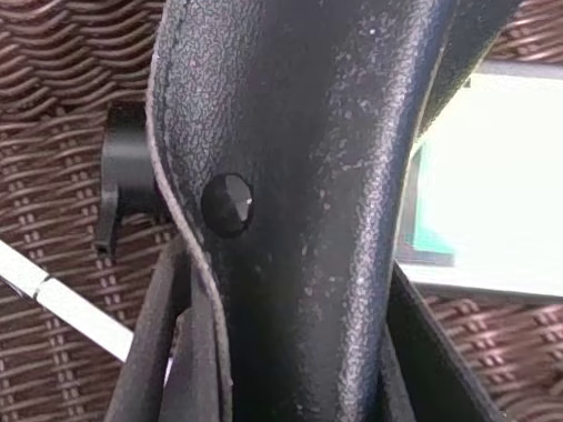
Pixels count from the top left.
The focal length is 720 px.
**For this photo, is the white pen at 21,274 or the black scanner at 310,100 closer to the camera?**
the black scanner

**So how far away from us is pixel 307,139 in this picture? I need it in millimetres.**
~88 millimetres

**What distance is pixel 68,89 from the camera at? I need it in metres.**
~0.229 metres

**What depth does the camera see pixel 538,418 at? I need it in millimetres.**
~211 millimetres

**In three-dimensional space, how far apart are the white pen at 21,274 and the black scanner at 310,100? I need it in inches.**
~6.3 inches

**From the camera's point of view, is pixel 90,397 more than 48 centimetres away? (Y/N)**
N

